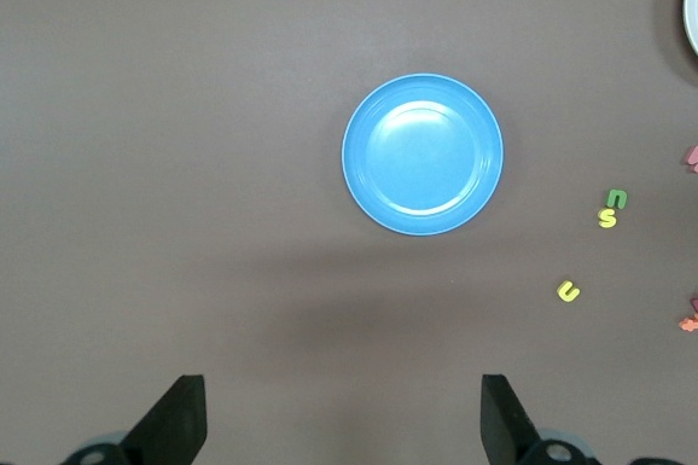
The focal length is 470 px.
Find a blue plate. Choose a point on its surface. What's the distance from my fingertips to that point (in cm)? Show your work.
Where the fingertips would meet: pixel (345, 385), depth ~ 16.4 cm
Blue plate: pixel (423, 155), depth ~ 59.1 cm
Forward = object depth - fingertip depth = 59.1 - 16.4 = 42.7 cm
Right of the fingertips ~ 7.2 cm
Down from the fingertips ~ -12.9 cm
Straight-line distance = sqrt(forward**2 + right**2 + down**2) = sqrt(42.7**2 + 7.2**2 + (-12.9)**2) = 45.2 cm
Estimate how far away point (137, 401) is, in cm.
64.6
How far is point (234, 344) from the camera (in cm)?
63.4
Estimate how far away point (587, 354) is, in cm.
64.1
